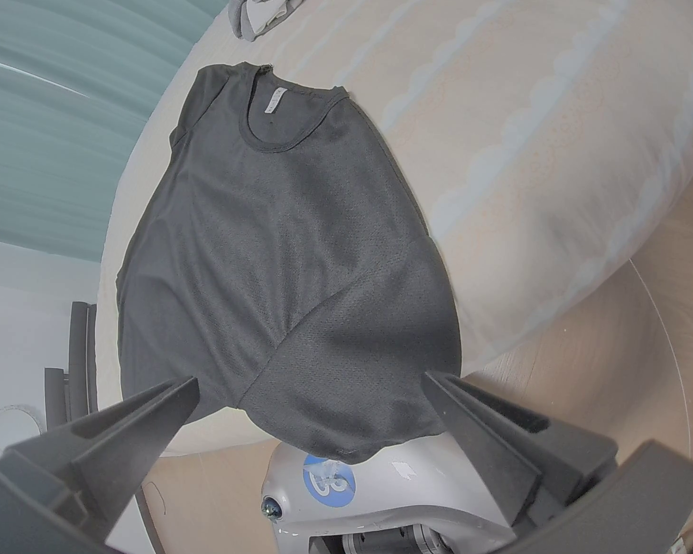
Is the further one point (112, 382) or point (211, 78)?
point (112, 382)

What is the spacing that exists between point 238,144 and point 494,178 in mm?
257

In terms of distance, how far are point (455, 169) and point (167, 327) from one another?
34.2cm

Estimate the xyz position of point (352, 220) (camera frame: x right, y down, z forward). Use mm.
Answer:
(4, -35, 149)

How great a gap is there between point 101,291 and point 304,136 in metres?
1.068

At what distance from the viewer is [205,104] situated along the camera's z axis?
0.313 metres

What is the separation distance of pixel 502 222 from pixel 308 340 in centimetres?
12.3

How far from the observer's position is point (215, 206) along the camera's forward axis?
0.783 ft

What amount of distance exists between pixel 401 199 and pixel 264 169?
140mm

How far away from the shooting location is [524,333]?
0.361ft

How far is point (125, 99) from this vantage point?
86.8 cm

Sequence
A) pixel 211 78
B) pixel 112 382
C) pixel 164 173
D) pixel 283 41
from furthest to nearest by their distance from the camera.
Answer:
pixel 112 382
pixel 164 173
pixel 211 78
pixel 283 41

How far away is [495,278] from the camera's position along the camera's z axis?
0.111 m

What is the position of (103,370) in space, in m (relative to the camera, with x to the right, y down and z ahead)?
(-0.743, 0.320, 0.519)

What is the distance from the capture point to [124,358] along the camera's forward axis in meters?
0.362

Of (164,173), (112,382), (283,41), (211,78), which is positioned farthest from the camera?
(112,382)

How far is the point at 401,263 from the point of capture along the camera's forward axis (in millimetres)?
130

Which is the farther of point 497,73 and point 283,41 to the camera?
point 283,41

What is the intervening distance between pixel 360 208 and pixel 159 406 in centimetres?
13.9

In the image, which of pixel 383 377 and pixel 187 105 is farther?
pixel 187 105

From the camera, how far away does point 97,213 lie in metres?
1.349

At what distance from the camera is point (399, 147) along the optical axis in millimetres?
143

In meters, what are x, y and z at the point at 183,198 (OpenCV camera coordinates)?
(-0.232, -0.112, 0.294)
